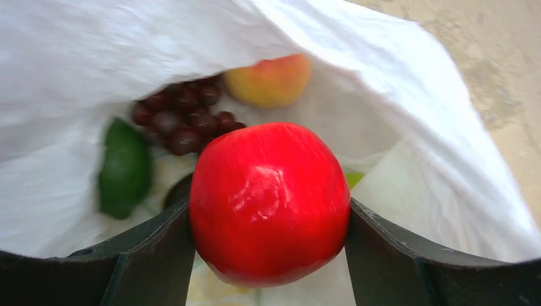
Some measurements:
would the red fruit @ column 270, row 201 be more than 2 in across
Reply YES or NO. YES
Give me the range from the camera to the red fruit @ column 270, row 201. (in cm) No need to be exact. 10 cm
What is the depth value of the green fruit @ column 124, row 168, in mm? 222 mm
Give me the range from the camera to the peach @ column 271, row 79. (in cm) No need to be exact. 23 cm
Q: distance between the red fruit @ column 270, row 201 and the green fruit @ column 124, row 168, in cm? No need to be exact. 17 cm
